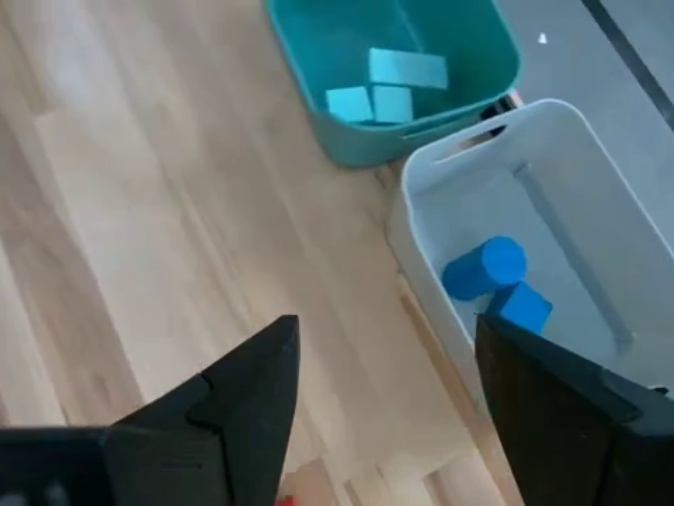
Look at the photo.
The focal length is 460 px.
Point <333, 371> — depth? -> 12.2 inches.
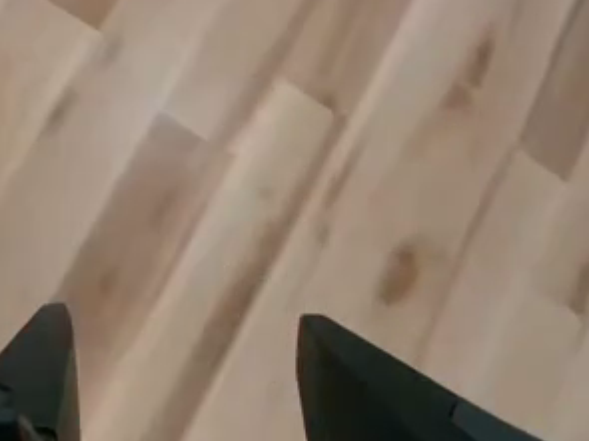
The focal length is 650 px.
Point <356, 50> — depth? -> 13.7 inches.
